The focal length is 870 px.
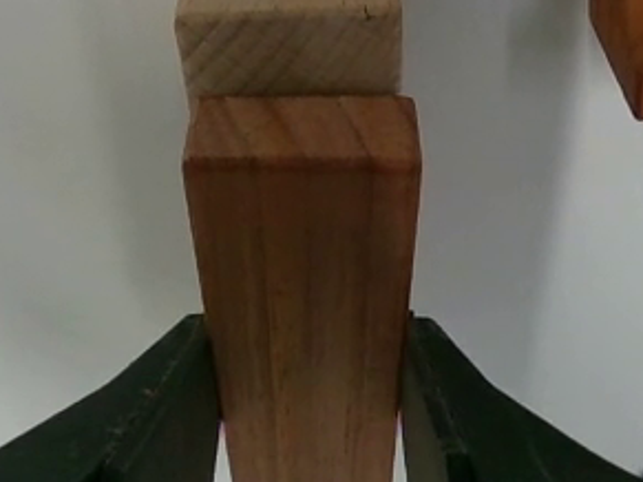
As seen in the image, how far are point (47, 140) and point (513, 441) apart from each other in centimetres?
10.9

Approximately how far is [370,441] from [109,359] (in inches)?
3.26

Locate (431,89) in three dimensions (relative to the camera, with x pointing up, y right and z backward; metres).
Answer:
(0.027, 0.020, -0.154)

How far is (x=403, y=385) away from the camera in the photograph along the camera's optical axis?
13.4cm

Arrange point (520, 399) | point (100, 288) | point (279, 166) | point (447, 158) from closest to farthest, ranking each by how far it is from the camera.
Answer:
point (279, 166) < point (447, 158) < point (100, 288) < point (520, 399)

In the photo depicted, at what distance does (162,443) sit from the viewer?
10.0 centimetres

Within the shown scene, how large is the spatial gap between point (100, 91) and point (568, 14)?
82 mm

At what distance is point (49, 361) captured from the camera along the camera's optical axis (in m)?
0.208

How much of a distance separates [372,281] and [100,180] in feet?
0.230

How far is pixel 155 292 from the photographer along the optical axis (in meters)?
0.191

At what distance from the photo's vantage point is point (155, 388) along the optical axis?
10.7 cm

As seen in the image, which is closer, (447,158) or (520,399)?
(447,158)

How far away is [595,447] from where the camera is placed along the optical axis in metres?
0.238

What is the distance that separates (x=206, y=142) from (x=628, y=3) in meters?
0.064

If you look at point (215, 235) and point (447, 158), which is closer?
point (215, 235)

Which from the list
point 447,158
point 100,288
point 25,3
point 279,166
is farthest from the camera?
point 100,288

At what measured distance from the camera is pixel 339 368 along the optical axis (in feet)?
0.444

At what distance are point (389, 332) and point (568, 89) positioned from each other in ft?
0.193

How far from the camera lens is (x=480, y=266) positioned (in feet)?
0.612

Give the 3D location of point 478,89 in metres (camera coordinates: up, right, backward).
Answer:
(0.027, 0.028, -0.154)

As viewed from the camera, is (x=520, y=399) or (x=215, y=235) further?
(x=520, y=399)

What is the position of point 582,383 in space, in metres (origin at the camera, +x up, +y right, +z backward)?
(-0.036, 0.066, -0.217)

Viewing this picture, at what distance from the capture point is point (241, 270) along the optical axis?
4.73 inches
